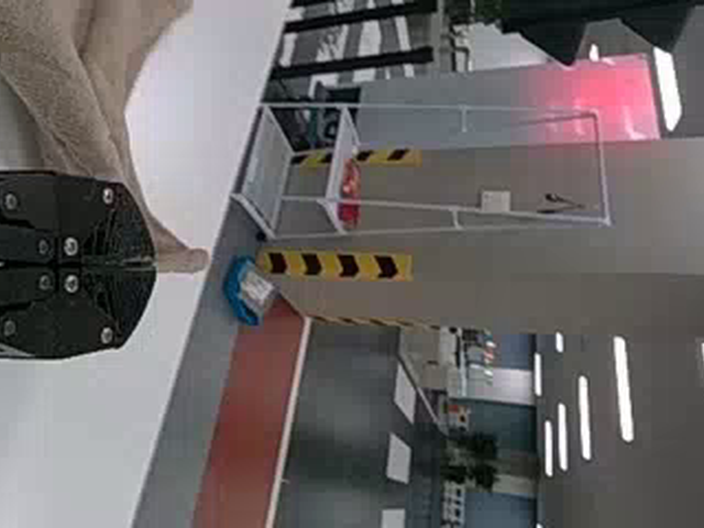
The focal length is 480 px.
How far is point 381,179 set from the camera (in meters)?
2.481

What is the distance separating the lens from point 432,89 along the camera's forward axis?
8.887 feet

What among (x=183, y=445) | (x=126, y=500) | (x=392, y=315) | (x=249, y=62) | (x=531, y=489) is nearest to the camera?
(x=126, y=500)

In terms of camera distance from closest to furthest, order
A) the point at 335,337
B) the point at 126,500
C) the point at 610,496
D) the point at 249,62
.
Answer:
the point at 126,500, the point at 249,62, the point at 335,337, the point at 610,496

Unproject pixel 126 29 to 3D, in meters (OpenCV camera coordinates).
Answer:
(-0.203, -0.210, 0.410)

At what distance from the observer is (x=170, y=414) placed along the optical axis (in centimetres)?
181.7

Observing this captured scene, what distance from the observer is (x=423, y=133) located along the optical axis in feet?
8.491

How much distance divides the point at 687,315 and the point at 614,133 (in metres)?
0.896

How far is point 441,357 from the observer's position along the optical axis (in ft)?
24.275

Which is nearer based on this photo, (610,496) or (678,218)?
(678,218)

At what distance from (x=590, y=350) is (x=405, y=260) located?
6592 millimetres

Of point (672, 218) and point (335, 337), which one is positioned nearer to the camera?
point (672, 218)

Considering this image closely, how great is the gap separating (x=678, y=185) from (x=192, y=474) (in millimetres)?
2376

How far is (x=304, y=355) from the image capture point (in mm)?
3220

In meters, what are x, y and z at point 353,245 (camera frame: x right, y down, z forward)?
(-0.001, -0.091, 2.339)

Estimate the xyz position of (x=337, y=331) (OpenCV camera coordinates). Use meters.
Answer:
(-0.129, 0.556, 3.967)

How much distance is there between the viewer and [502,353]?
1342.5 cm

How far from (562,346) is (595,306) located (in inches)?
327.64

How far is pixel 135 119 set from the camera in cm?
47.1

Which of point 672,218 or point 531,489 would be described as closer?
point 672,218

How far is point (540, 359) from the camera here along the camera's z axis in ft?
41.964

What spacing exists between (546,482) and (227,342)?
11.353 m

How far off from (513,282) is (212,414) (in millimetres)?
1472
